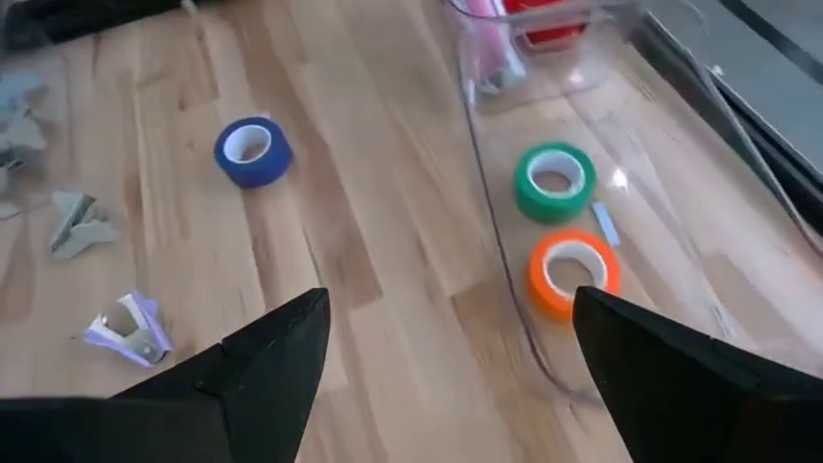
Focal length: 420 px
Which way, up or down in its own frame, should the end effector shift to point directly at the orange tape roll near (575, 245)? Move down.
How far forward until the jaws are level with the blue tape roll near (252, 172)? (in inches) Approximately 10.0 inches.
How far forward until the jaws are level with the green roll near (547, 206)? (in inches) Approximately 8.0 inches.
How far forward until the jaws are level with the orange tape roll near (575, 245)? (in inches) Approximately 7.0 inches.
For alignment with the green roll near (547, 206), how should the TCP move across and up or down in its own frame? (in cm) Move 8.5 centimetres right and 3.7 centimetres down.
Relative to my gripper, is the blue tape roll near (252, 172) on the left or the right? Going by the photo, left.
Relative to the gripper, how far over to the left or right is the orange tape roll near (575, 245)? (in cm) That's 10.0 centimetres right.
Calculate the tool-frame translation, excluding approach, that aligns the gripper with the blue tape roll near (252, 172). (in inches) Move 6.1 inches left and 0.9 inches down.
